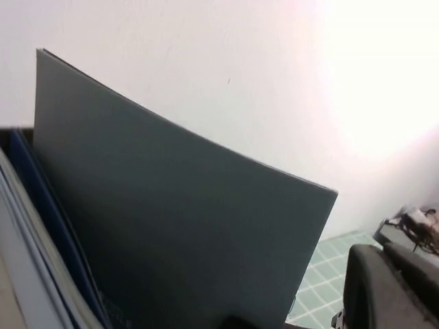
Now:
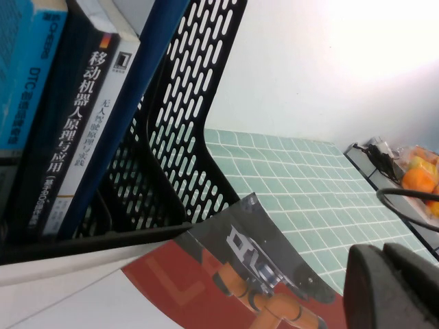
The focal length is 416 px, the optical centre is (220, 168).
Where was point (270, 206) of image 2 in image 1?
out of view
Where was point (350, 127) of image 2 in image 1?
[376, 210]
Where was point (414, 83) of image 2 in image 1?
[431, 149]
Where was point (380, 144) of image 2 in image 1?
[413, 214]
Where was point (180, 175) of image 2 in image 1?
out of view
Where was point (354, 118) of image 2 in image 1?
[378, 201]
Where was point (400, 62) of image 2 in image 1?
[410, 138]
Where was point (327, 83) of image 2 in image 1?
[338, 184]
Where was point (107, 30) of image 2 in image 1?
out of view
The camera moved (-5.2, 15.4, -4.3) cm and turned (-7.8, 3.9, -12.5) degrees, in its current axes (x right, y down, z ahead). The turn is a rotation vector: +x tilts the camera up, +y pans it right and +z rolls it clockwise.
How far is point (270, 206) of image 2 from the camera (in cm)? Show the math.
Same point in image 1: out of view, so can't triangulate
Depth by eye ≈ 75.4 cm
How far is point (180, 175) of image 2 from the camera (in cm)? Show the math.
Same point in image 1: out of view, so can't triangulate
Depth by eye ≈ 56.3 cm
